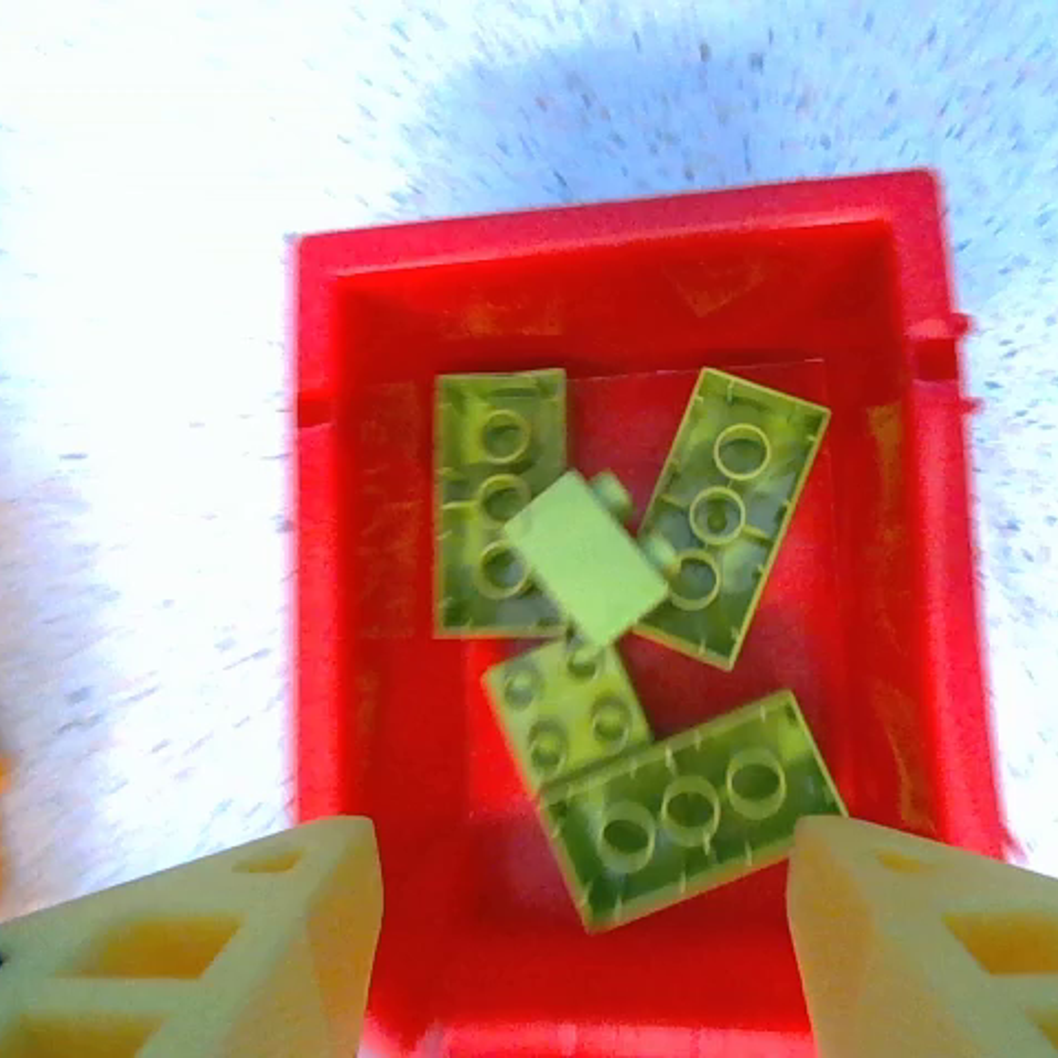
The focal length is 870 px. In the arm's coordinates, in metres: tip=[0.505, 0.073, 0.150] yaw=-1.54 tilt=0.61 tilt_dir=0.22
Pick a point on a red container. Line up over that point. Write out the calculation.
Red container: pixel (329, 662)
Going straight down, the gripper lands at: (645, 753)
Offset right in the image ≈ -0.052 m
Offset up in the image ≈ 0.021 m
Image right, in the arm's axes = (cos(yaw), sin(yaw)) = (cos(-1.54), sin(-1.54)) = (0.031, -1.000)
Image up, in the arm's axes = (-sin(yaw), cos(yaw)) = (1.000, 0.031)
Move = offset right · image right + offset up · image up = -0.052 · (0.031, -1.000) + 0.021 · (1.000, 0.031) = (0.019, 0.053) m
Goal = tip + move = (0.505, 0.073) + (0.019, 0.053) = (0.524, 0.126) m
Distance to move = √(0.019² + 0.053²) = 0.056 m
Lined up before moving (within 0.02 m)? 0.056 ≥ 0.02, so no
